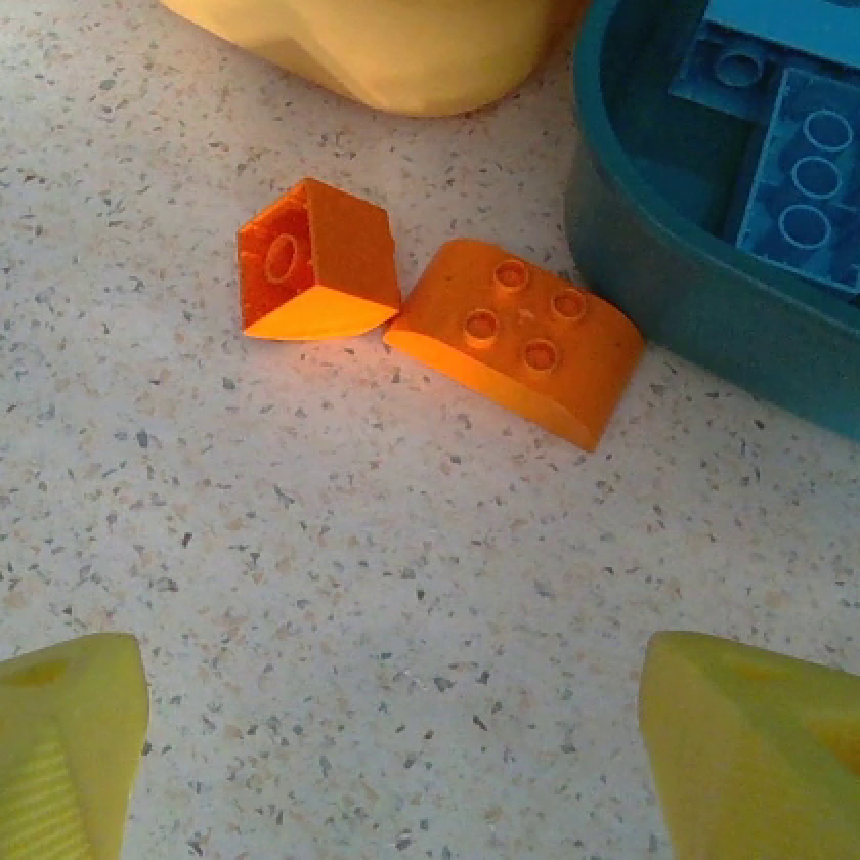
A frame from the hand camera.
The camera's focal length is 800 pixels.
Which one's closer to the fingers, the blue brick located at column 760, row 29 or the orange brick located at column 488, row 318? the orange brick
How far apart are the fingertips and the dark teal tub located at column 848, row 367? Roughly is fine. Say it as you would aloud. twelve centimetres
